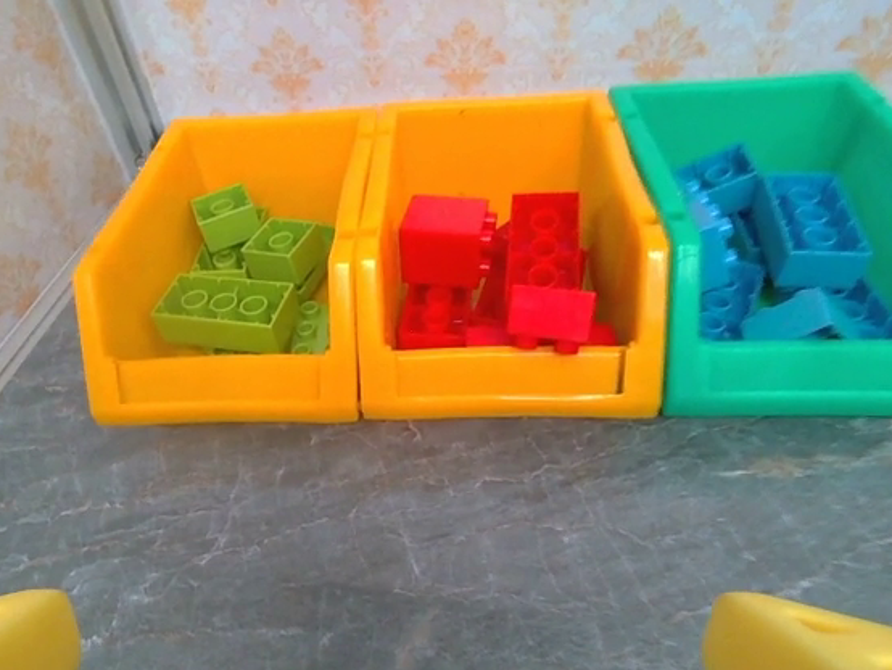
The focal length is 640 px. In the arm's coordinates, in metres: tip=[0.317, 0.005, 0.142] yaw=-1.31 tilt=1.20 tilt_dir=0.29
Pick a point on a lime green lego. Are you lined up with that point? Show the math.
Lime green lego: at (208, 313)
Spot straight below the gripper: below the image
Offset right in the image ≈ -0.097 m
Offset up in the image ≈ 0.199 m
Image right, in the arm's axes = (cos(yaw), sin(yaw)) = (cos(-1.31), sin(-1.31)) = (0.258, -0.966)
Image up, in the arm's axes = (-sin(yaw), cos(yaw)) = (0.966, 0.258)
Move = offset right × image right + offset up × image up = -0.097 × (0.258, -0.966) + 0.199 × (0.966, 0.258) = (0.167, 0.145) m
New position = tip + move = (0.317, 0.005) + (0.167, 0.145) = (0.484, 0.150) m
Distance to move = √(0.167² + 0.145²) = 0.221 m
Lined up (within 0.02 m)? 0.221 ≥ 0.02, so no
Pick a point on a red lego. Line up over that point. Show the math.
Red lego: at (445, 229)
Spot straight below the gripper: below the image
Offset right in the image ≈ 0.020 m
Offset up in the image ≈ 0.215 m
Image right, in the arm's axes = (cos(yaw), sin(yaw)) = (cos(-1.31), sin(-1.31)) = (0.258, -0.966)
Image up, in the arm's axes = (-sin(yaw), cos(yaw)) = (0.966, 0.258)
Move = offset right × image right + offset up × image up = 0.020 × (0.258, -0.966) + 0.215 × (0.966, 0.258) = (0.213, 0.036) m
New position = tip + move = (0.317, 0.005) + (0.213, 0.036) = (0.530, 0.041) m
Distance to move = √(0.213² + 0.036²) = 0.216 m
Already lined up (within 0.02 m)? 0.216 ≥ 0.02, so no
